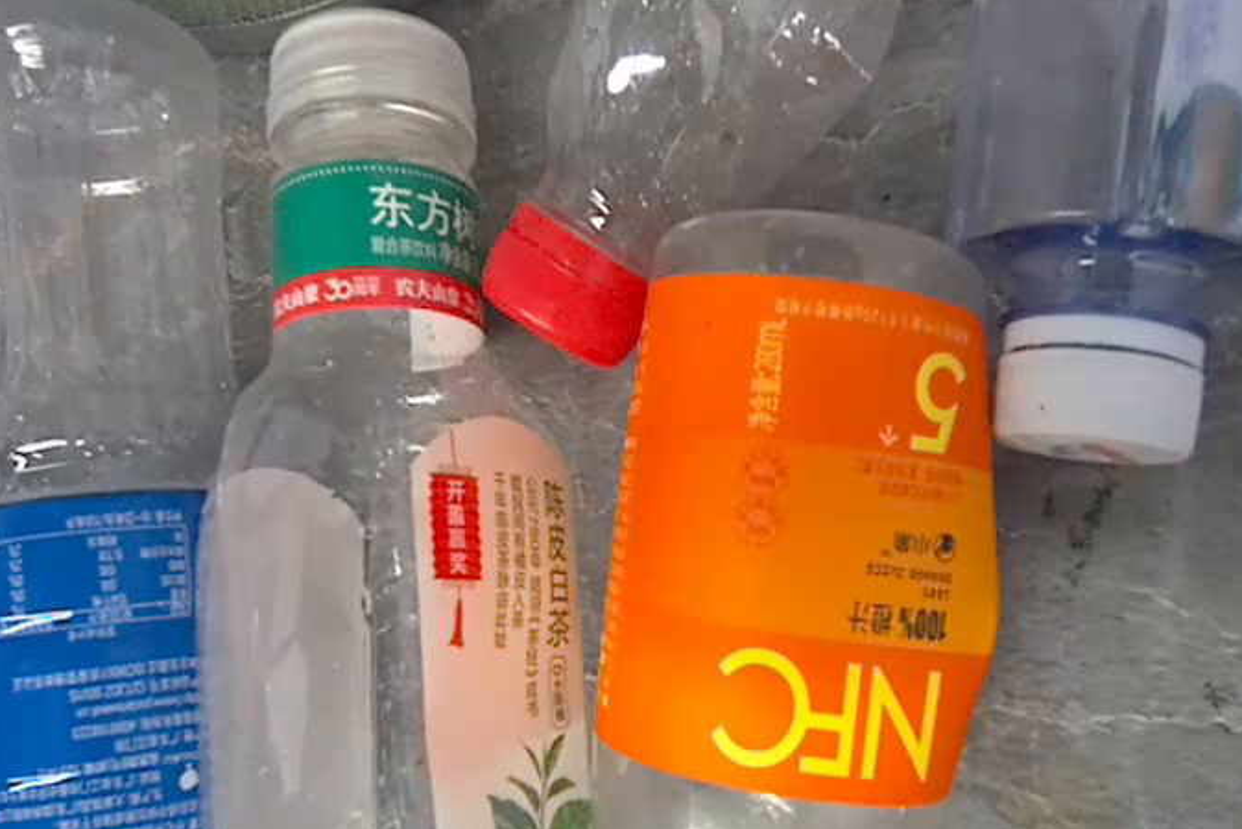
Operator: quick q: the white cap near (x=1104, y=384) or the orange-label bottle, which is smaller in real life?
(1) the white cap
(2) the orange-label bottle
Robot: 1
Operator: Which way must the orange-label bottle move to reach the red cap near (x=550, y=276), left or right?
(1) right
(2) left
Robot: 2
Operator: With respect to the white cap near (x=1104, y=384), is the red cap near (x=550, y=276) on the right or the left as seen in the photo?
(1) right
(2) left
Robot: 2
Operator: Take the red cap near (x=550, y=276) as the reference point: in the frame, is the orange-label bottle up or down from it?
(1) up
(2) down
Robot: 2
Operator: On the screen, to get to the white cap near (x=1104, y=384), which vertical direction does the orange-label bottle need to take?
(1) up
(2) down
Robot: 1
